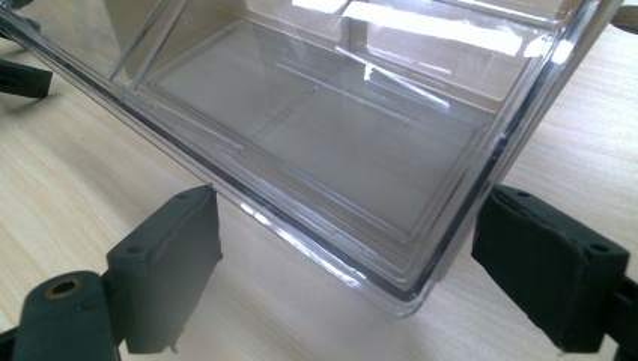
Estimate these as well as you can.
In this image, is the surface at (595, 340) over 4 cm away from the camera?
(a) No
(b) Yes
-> b
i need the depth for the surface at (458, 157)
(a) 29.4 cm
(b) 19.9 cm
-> b
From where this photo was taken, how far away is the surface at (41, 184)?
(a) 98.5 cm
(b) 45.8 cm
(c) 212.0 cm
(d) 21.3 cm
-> d
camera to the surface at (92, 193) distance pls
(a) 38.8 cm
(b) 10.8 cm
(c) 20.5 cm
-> c
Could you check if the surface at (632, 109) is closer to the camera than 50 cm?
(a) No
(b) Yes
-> b
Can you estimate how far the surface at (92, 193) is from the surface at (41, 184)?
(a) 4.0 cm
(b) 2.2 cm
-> a
